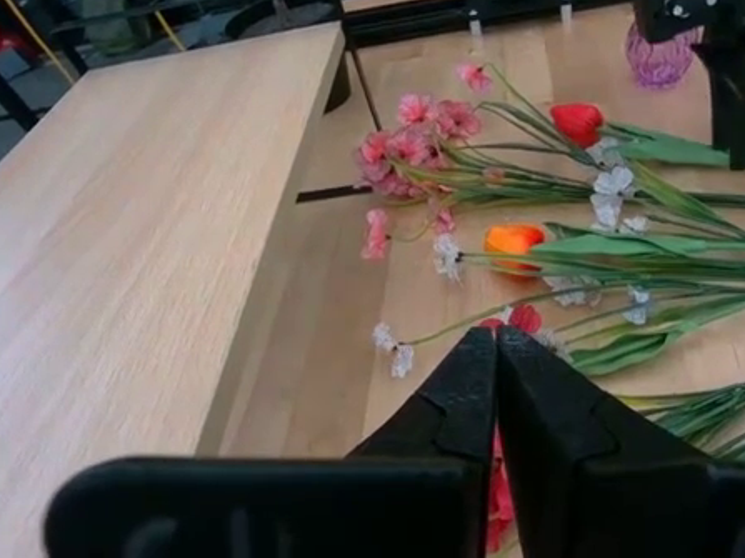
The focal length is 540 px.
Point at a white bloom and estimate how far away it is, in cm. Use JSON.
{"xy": [447, 252], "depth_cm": 36.5}
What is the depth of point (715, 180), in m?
0.401
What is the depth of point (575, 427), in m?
0.067
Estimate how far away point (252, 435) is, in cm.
32.3
